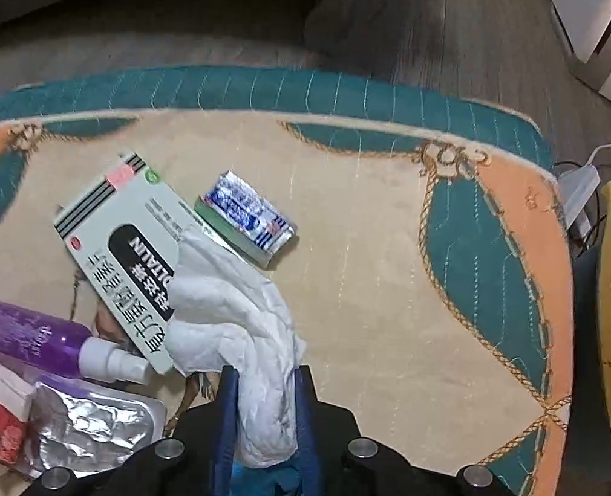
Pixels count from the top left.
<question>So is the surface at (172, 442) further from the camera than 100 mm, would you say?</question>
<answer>Nope</answer>
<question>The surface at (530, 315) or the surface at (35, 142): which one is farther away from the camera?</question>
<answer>It would be the surface at (35, 142).</answer>
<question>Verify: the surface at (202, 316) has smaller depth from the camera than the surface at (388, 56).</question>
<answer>Yep</answer>
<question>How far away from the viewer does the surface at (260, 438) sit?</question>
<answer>It's about 103 mm away.</answer>
